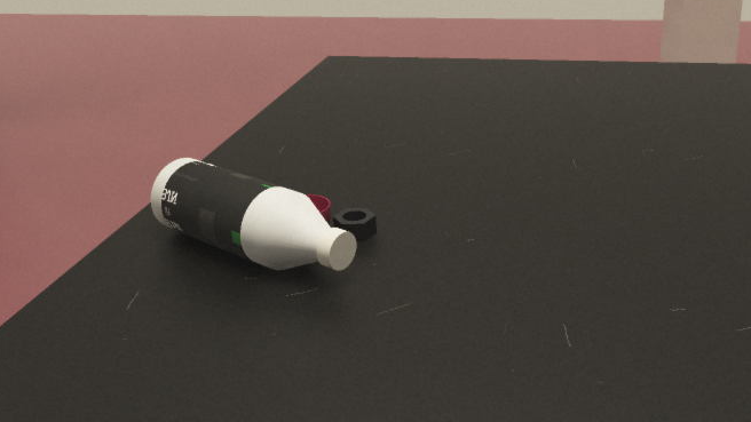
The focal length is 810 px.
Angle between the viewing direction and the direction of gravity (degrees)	65
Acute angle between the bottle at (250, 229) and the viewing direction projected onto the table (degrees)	48
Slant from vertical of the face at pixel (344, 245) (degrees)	0
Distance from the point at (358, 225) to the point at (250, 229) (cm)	10
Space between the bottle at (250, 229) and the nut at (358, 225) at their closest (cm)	3
